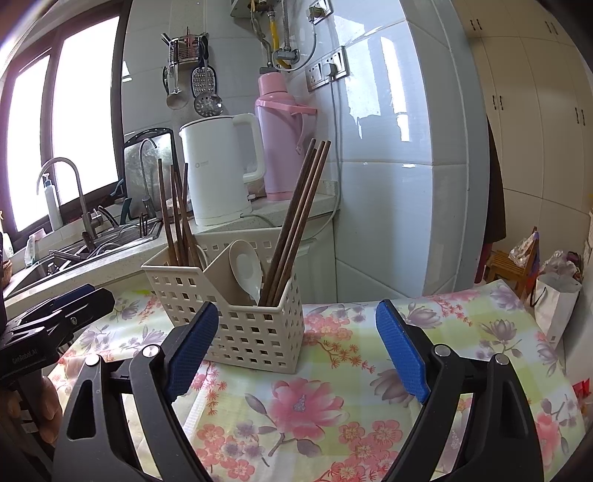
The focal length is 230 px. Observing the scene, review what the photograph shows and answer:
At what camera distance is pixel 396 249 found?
489mm

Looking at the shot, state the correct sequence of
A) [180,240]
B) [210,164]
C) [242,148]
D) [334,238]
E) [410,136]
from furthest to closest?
1. [334,238]
2. [242,148]
3. [210,164]
4. [410,136]
5. [180,240]

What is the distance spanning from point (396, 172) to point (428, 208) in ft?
0.338

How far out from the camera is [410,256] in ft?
1.501

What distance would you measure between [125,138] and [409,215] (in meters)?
1.133

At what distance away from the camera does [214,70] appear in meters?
0.652

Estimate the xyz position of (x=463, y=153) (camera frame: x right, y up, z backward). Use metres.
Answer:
(0.390, 0.215, -0.400)

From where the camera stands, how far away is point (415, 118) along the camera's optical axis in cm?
33.6

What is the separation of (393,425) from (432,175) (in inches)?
15.41

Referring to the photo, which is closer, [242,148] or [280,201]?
[242,148]

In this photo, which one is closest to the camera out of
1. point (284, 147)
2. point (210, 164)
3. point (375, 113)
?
point (375, 113)

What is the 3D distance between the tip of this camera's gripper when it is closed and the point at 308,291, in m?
0.589

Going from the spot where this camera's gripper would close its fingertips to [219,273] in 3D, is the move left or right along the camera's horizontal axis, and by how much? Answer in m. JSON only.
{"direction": "left", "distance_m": 0.080}

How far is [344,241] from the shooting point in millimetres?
660

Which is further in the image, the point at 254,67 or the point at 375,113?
the point at 254,67

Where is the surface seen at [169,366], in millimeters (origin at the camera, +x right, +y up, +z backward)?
(-47, -44, -65)

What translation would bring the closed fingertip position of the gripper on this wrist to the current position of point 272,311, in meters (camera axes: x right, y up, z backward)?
(-0.023, -0.020, -0.059)

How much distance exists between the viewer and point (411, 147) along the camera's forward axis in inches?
14.59

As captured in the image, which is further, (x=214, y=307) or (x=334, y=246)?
(x=334, y=246)

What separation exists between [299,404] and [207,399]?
0.105 metres

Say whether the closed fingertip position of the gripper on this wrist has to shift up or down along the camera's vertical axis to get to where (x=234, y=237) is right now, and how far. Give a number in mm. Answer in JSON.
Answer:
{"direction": "up", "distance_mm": 45}

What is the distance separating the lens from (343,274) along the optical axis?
27.90 inches

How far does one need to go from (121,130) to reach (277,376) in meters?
1.163

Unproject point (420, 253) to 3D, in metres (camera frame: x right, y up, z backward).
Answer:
(0.256, -0.017, -0.429)

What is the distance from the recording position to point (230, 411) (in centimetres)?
18.9

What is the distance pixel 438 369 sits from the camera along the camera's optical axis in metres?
0.061

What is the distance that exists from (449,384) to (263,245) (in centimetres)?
22.4
